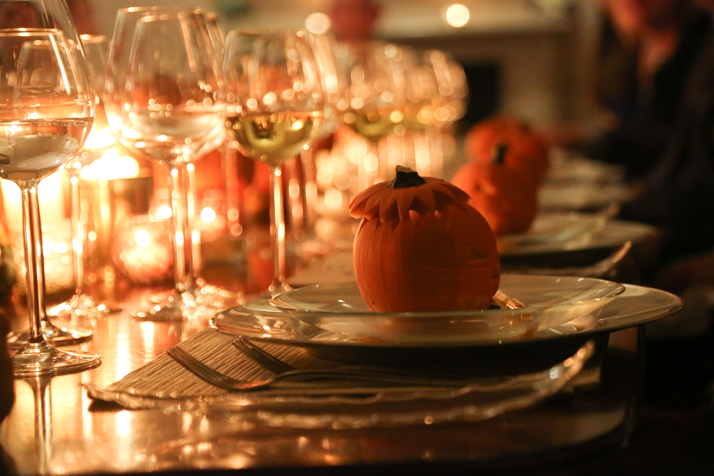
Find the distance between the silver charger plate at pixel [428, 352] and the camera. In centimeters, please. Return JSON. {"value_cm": 83.4}
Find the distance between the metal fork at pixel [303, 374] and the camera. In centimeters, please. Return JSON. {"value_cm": 84.6}
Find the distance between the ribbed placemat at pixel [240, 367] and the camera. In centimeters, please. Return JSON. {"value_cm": 88.1}
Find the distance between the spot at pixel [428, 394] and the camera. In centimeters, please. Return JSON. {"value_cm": 78.3}
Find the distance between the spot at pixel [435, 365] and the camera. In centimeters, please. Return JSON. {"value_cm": 84.6}
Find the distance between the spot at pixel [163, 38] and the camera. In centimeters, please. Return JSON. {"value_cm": 118.3}
